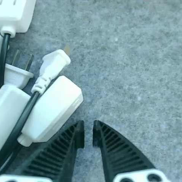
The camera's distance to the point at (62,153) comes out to 3.8 in.
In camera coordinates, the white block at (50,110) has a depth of 4.6 in.
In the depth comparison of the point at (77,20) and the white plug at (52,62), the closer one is the white plug at (52,62).
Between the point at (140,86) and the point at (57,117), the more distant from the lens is the point at (140,86).
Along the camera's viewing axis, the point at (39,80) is 5.0 in out.
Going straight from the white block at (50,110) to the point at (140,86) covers 3.1 in.
